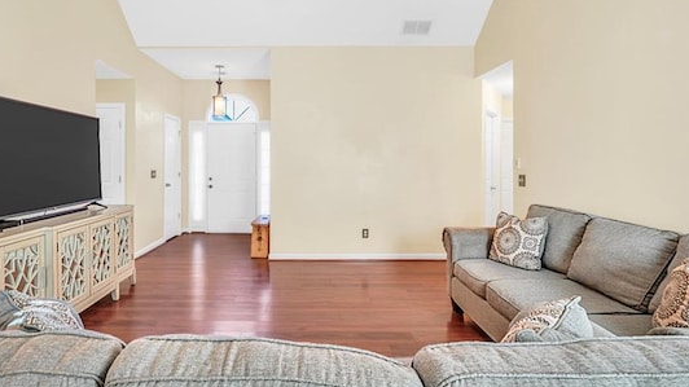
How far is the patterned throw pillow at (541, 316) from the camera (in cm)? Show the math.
Edge pixels: (501, 339), (594, 332)
Physical span ≈ 24.7 cm
Span in pixels = √((594 − 501)² + (339 − 332)²) = 93 px
Focal length ≈ 410 px
Depth = focal length × physical span / span in pixels = 410 × 24.7 / 93 = 108.9 cm
